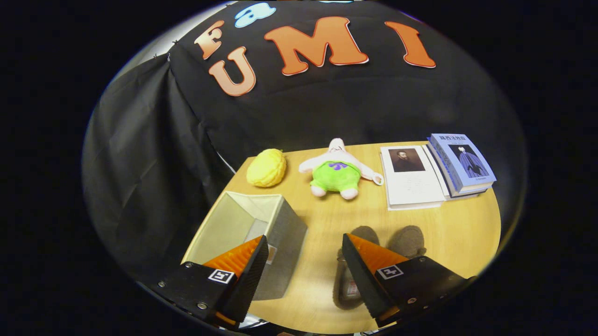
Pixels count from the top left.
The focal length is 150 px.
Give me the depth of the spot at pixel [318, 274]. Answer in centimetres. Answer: 28.4 cm
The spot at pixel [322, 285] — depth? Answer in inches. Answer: 10.1 in
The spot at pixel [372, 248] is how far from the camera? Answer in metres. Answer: 0.105 m
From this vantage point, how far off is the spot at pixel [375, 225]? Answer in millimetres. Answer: 339 mm
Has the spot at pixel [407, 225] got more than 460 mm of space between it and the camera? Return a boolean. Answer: false
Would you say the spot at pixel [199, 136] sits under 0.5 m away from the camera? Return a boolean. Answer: false
